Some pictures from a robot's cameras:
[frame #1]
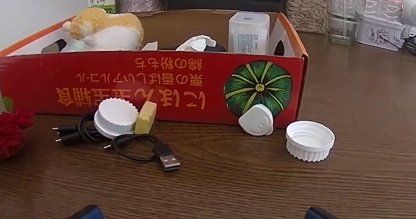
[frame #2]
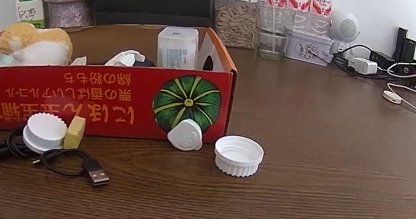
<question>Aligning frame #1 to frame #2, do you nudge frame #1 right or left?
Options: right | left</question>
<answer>left</answer>
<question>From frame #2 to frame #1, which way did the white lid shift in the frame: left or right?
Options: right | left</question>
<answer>right</answer>
